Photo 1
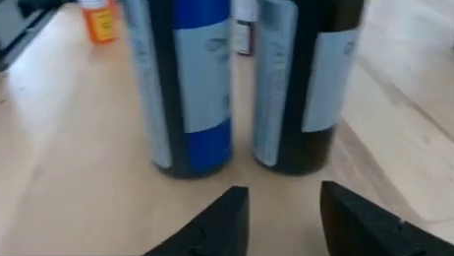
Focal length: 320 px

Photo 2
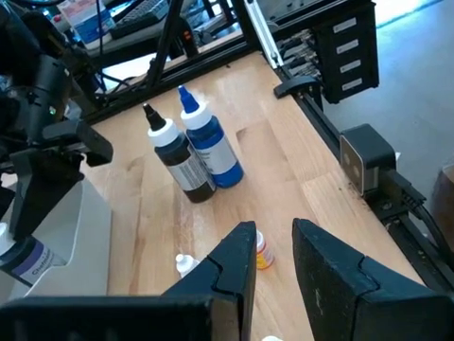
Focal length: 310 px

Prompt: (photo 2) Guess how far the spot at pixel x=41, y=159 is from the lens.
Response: 26.6 centimetres

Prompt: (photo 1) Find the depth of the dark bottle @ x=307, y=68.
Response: 9.6 centimetres

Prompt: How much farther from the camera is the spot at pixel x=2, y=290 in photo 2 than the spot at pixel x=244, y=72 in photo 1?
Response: 14.7 centimetres

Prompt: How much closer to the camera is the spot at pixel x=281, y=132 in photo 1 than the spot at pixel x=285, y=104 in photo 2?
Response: 30.6 centimetres

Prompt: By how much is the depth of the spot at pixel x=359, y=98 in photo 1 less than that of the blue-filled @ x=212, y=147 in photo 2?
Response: 13.5 centimetres

